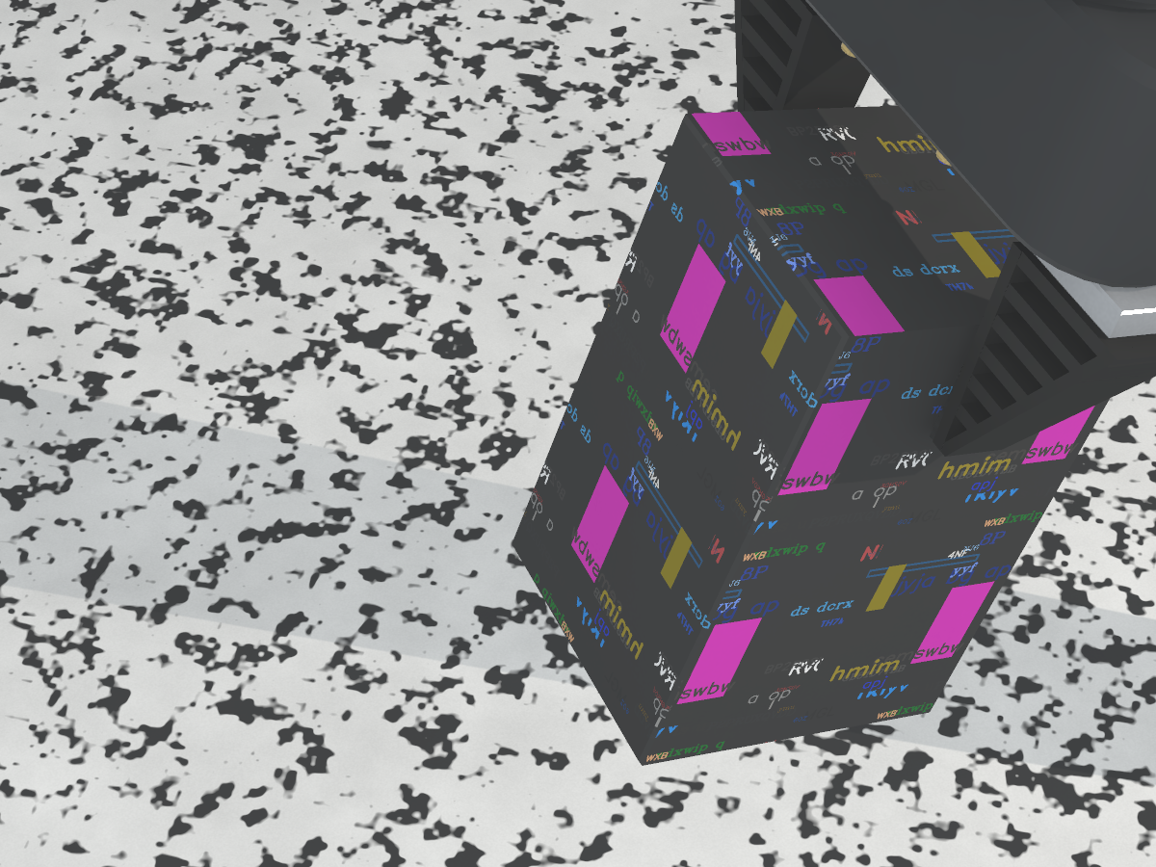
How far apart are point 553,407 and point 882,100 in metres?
0.254

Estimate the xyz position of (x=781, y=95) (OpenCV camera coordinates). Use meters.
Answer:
(0.040, -0.067, 0.534)

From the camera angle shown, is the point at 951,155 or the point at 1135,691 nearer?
the point at 951,155

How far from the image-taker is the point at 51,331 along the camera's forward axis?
42.89 inches

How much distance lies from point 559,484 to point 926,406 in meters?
0.095

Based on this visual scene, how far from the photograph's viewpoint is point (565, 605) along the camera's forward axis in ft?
1.864

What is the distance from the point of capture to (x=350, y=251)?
112.9cm

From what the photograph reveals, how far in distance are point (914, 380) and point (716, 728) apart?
0.317 ft

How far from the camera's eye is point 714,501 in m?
0.516

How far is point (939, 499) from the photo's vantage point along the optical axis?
527 millimetres

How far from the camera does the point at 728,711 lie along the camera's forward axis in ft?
1.802

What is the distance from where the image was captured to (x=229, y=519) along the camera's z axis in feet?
3.318

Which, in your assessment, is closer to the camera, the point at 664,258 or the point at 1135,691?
the point at 664,258

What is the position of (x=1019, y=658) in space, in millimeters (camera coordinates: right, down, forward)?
(158, 81, 965)

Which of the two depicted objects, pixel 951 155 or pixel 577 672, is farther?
pixel 577 672

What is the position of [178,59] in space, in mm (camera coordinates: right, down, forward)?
(-182, -171, 1230)

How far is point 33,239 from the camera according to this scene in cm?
113.3

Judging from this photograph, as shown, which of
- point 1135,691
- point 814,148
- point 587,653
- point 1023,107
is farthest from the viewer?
point 1135,691

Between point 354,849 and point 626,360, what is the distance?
0.399m

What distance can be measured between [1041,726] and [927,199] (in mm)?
459

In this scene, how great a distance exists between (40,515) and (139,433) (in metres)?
0.055

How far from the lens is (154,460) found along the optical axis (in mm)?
1034

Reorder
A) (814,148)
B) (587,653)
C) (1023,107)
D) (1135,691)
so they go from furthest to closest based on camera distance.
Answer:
(1135,691)
(587,653)
(814,148)
(1023,107)
